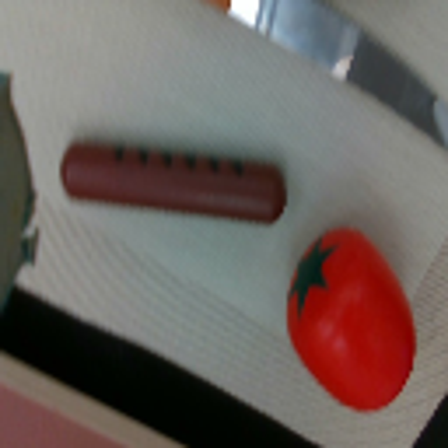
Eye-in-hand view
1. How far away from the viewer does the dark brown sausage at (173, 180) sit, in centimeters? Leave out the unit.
19.0
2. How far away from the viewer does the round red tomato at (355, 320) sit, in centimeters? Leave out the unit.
17.6
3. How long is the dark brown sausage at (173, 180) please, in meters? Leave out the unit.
0.101
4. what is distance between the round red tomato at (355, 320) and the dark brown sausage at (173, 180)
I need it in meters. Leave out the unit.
0.090
